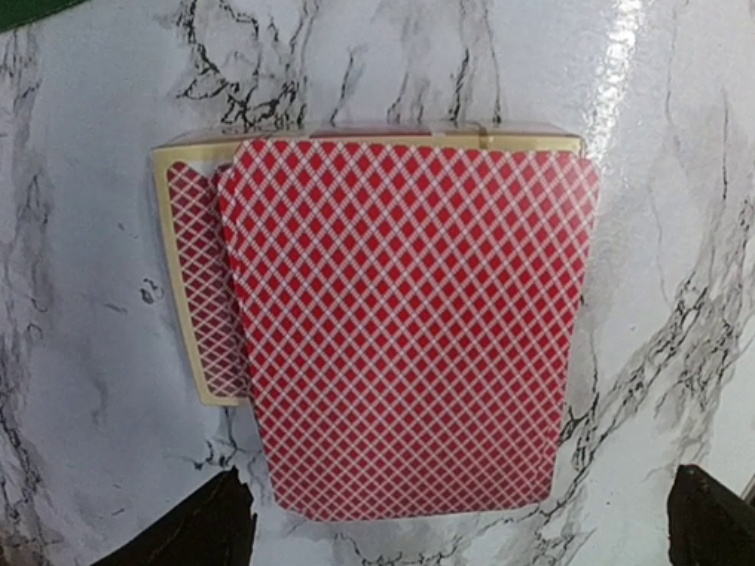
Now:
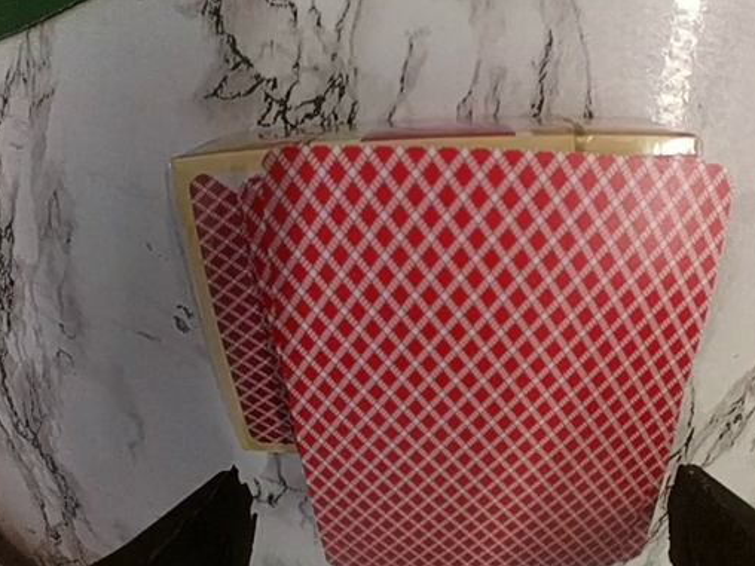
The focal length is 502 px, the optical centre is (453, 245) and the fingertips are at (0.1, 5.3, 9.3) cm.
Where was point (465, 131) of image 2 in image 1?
[392, 131]
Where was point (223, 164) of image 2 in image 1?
[195, 154]
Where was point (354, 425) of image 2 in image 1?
[310, 379]
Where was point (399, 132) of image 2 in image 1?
[339, 131]
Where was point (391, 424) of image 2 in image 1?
[340, 378]
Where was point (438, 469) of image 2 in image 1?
[378, 417]
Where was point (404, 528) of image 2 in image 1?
[351, 473]
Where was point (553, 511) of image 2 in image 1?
[474, 457]
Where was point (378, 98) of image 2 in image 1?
[323, 102]
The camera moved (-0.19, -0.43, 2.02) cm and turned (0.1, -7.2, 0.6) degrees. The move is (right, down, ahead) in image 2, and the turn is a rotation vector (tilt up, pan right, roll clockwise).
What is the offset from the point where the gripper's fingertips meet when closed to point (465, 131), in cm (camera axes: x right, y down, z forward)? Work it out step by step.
Same point in image 1: (392, 131)
Lens distortion: too large to triangulate
Depth ≈ 8.5 cm
Right of the camera = (x - centre x) × depth / focal length = (465 - 453) × 8.5 / 502 = 0.2 cm
Down from the camera = (y - centre y) × depth / focal length = (131 - 245) × 8.5 / 502 = -1.9 cm
From the fingertips = (right, down, depth) - fingertips = (0.2, -1.9, 8.5) - (0.1, 5.3, 9.3) = (0.1, -7.2, -0.8) cm
If I closed now, would that point be between the fingertips? no
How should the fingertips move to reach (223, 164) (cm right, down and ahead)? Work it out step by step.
Same point in image 1: (195, 154)
Lens distortion: too large to triangulate
Depth ≈ 7.6 cm
Right of the camera ≈ -3.8 cm
Down from the camera ≈ -1.3 cm
From the fingertips = (right, down, depth) - fingertips = (-3.8, -1.3, 7.6) - (0.1, 5.3, 9.3) = (-3.9, -6.6, -1.7) cm
If I closed now, would that point be between the fingertips? no
